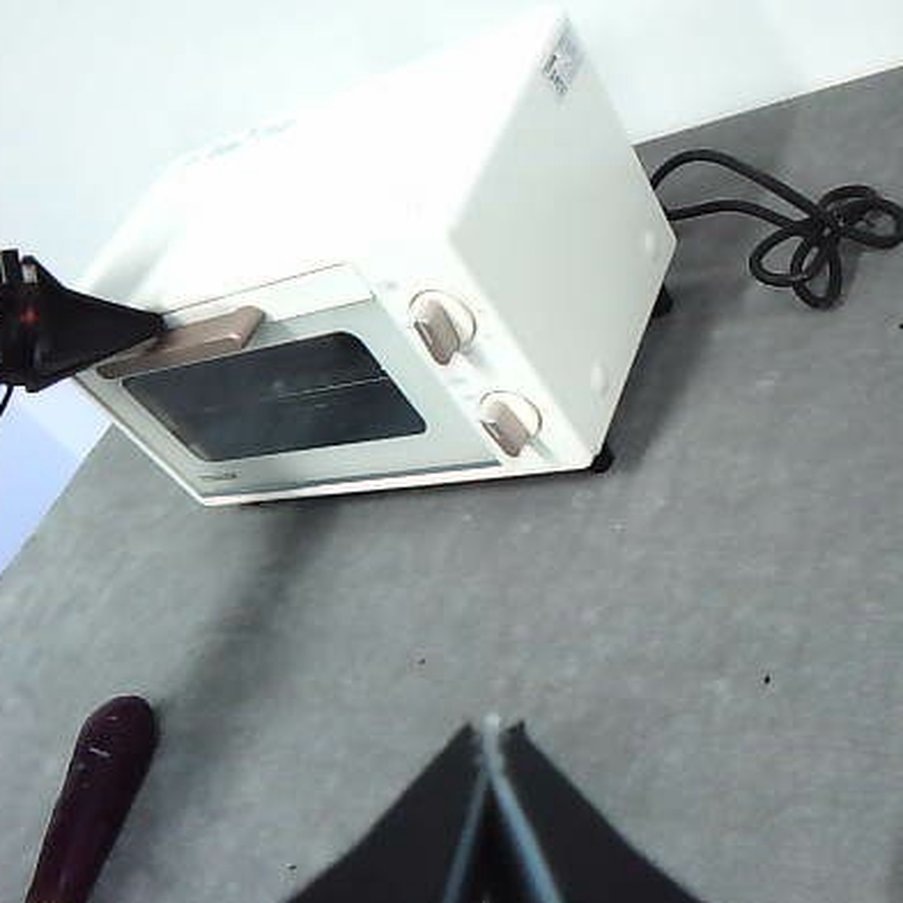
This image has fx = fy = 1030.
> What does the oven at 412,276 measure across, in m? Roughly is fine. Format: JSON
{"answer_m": 0.27}
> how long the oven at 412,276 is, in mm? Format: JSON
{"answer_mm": 416}
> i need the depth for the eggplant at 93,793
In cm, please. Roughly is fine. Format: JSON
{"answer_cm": 65}
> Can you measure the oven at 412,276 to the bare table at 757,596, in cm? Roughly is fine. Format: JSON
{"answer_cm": 24}
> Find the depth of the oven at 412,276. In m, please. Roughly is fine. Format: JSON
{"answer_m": 0.53}
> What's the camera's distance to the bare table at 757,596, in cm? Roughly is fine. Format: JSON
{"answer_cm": 52}
